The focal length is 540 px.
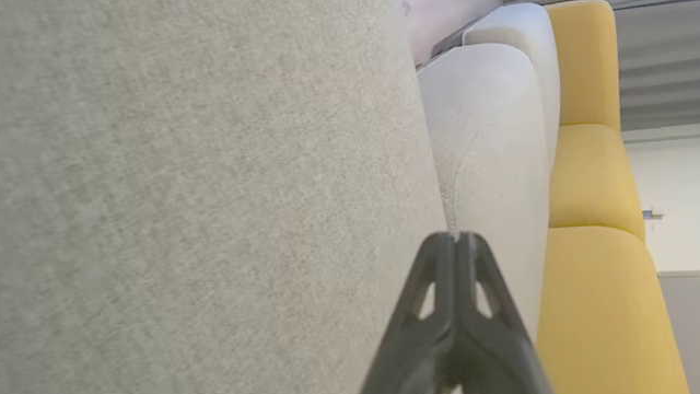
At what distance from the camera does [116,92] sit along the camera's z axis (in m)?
0.158

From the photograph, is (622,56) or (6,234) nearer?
(6,234)

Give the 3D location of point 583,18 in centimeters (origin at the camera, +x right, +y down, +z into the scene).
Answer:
(115.8, -90.0, 251.1)

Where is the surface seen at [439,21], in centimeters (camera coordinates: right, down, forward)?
(32.2, -63.3, 190.3)

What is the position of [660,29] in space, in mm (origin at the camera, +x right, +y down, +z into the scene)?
(1983, -1094, 3143)

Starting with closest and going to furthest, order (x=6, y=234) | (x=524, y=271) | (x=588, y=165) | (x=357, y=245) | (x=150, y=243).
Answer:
(x=6, y=234)
(x=150, y=243)
(x=357, y=245)
(x=524, y=271)
(x=588, y=165)

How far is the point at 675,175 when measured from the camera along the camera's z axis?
8.426 ft

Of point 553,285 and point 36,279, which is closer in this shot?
point 36,279

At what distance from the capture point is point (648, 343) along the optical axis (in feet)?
3.547

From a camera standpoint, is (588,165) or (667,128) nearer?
(588,165)

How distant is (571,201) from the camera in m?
1.770

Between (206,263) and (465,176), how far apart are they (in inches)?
20.70

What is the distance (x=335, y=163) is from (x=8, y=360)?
150mm

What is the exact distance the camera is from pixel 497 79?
42.71 inches

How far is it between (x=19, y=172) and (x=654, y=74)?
3.844 metres

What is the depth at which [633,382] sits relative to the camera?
38.22 inches

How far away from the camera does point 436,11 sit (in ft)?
6.181

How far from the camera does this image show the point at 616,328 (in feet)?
3.717

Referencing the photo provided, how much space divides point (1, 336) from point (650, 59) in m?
3.834

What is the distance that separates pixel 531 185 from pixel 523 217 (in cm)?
17.3

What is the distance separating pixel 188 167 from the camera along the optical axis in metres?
0.177

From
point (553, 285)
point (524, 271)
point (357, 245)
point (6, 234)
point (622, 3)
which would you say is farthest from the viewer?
point (622, 3)
